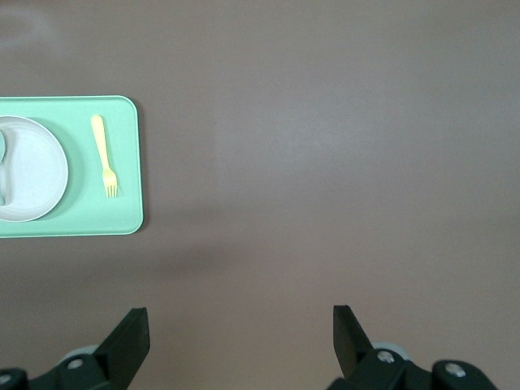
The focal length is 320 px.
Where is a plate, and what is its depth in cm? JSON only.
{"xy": [33, 166], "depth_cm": 59.8}
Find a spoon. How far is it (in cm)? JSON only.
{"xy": [2, 141], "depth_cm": 57.9}
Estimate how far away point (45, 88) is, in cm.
58.9
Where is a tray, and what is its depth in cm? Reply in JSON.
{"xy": [84, 213], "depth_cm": 61.2}
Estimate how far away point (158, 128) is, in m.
0.604
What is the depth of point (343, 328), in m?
0.128
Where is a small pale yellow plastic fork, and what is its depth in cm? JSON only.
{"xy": [96, 121], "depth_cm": 59.3}
